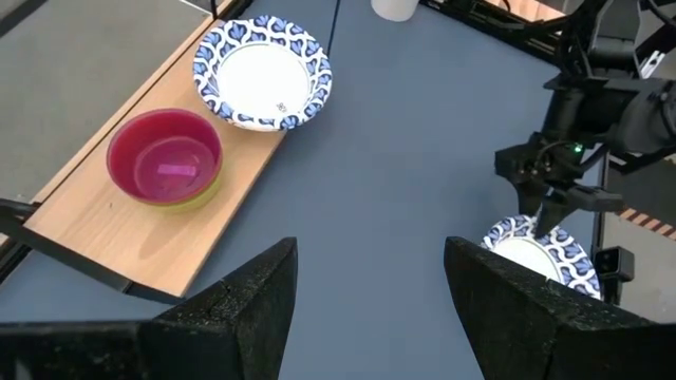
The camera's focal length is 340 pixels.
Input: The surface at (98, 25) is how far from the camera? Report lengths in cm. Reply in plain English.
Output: Estimated at 146.3 cm.
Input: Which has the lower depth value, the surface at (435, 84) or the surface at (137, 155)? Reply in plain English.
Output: Closer: the surface at (137, 155)
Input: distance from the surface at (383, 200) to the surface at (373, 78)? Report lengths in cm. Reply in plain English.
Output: ~24.6 cm
